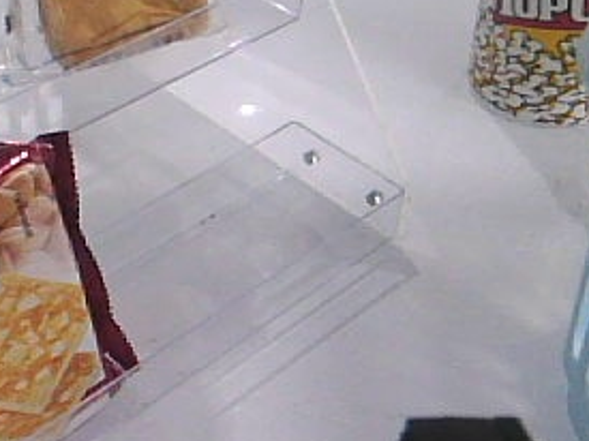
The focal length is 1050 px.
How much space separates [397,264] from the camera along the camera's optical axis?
0.54m

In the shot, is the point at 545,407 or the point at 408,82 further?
the point at 408,82

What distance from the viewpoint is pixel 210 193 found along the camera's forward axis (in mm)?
572

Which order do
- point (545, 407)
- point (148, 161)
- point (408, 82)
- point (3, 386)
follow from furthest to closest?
point (408, 82)
point (148, 161)
point (545, 407)
point (3, 386)

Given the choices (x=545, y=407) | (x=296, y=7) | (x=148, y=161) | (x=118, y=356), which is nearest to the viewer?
(x=118, y=356)

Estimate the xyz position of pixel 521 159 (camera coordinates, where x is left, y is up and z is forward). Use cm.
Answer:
(-12.7, 3.4, 61.5)

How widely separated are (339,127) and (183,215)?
121mm

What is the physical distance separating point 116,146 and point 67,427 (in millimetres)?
210

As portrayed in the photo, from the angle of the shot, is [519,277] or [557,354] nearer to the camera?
[557,354]

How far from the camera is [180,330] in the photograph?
495 millimetres

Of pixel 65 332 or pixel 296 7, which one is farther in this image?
pixel 296 7

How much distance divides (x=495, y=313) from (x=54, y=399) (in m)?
0.22

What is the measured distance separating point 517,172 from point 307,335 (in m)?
0.18

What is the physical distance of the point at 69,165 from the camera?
40.2 cm

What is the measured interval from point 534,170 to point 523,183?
0.01m

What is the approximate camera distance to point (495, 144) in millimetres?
623

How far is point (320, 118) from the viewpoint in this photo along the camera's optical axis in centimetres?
62.9

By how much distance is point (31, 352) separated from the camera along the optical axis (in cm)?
40.3

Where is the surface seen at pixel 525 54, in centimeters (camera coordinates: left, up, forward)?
(-12.8, 9.3, 61.1)

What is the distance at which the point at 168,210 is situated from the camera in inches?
22.01

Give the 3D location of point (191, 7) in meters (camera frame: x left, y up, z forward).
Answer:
(0.047, 0.097, 0.475)

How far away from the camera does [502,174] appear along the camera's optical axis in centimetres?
60.2

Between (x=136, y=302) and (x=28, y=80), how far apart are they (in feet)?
0.40
